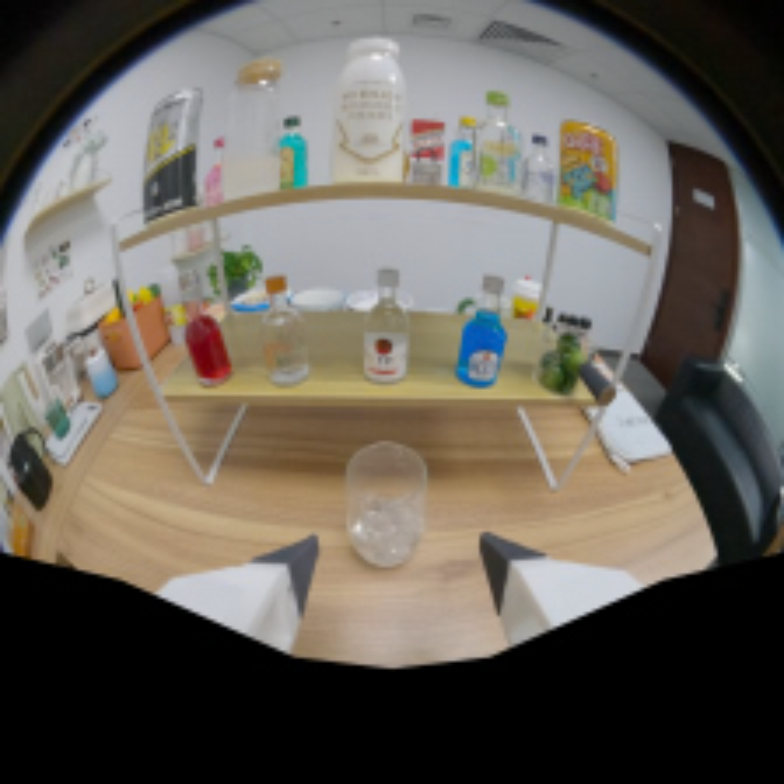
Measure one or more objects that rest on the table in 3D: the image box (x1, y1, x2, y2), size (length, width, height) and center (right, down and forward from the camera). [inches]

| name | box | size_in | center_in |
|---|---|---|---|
| clear glass cup | [346, 441, 427, 567] | [2.6, 2.5, 5.3] | [-0.2, 4.6, 10.3] |

